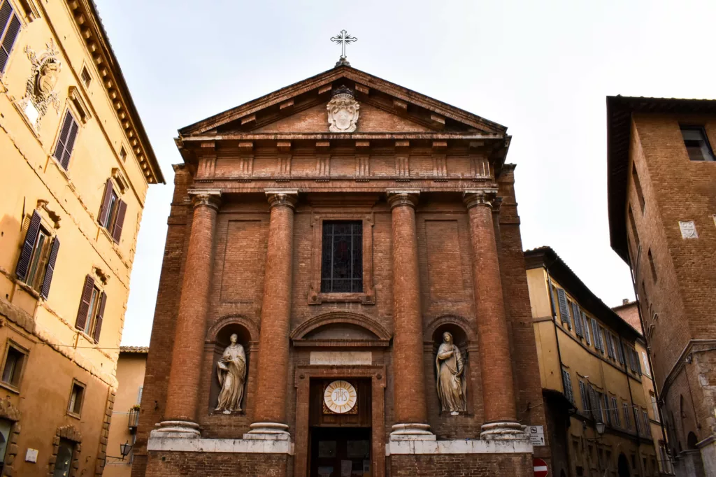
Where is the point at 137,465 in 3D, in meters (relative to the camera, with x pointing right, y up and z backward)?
(-5.60, -5.76, -15.62)

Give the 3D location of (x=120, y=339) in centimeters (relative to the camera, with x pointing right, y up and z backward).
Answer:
(-944, -402, -2447)

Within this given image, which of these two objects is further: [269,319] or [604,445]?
[604,445]

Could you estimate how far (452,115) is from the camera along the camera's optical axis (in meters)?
18.6

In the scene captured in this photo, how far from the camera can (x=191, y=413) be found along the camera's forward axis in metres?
15.2

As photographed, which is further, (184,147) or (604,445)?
(604,445)

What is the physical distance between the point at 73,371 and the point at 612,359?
91.0ft

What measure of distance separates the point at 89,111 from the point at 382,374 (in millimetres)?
12991

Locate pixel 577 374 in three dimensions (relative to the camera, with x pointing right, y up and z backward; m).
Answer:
(10.10, -6.27, -28.38)

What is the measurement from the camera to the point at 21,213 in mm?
16156

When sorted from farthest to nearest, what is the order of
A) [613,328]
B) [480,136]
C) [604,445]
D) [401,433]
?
1. [613,328]
2. [604,445]
3. [480,136]
4. [401,433]

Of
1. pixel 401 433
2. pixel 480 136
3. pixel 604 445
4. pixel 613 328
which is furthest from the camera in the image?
pixel 613 328

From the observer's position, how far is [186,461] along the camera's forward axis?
14.6 metres

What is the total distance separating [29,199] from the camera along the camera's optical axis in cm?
1652

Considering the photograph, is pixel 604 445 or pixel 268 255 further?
pixel 604 445

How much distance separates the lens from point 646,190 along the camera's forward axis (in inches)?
787

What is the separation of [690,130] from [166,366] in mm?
17877

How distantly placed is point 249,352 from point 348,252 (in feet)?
13.0

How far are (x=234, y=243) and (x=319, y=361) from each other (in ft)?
14.3

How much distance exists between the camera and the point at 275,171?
60.4ft

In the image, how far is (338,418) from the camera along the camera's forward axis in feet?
52.2

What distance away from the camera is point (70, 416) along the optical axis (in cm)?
1973

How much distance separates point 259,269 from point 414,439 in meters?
6.30
